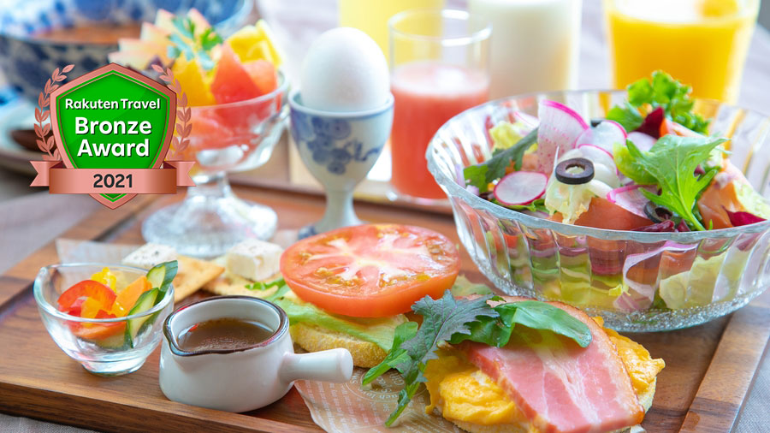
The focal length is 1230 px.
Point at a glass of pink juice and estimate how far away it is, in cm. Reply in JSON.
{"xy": [431, 86], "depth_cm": 65.8}
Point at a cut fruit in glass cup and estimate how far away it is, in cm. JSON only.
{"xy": [212, 186], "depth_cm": 66.0}
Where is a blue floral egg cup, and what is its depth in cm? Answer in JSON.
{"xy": [339, 153], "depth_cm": 59.3}
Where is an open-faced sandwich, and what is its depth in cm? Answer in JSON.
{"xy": [361, 286], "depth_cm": 51.5}
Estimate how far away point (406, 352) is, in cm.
47.5
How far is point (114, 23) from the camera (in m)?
0.757
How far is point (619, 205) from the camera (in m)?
0.513
